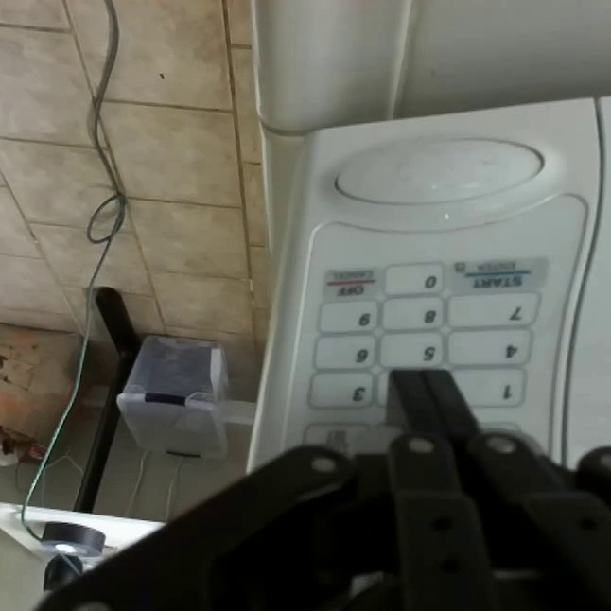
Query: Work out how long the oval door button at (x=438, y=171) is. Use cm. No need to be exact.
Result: roughly 6 centimeters
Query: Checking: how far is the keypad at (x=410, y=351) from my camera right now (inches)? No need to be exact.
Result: roughly 8 inches
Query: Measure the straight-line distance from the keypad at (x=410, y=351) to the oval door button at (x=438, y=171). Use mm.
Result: roughly 65 millimeters
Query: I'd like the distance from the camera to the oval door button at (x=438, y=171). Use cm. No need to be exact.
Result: roughly 22 centimeters
